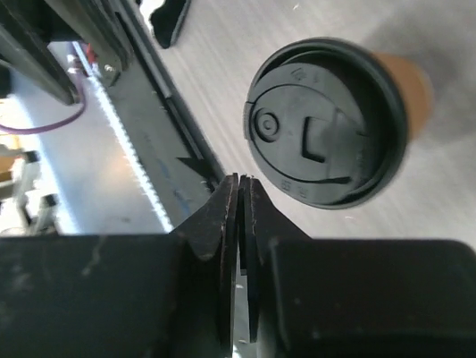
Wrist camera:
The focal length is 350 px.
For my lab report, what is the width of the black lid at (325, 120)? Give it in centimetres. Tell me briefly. The true width of the black lid at (325, 120) is 8.8 cm.
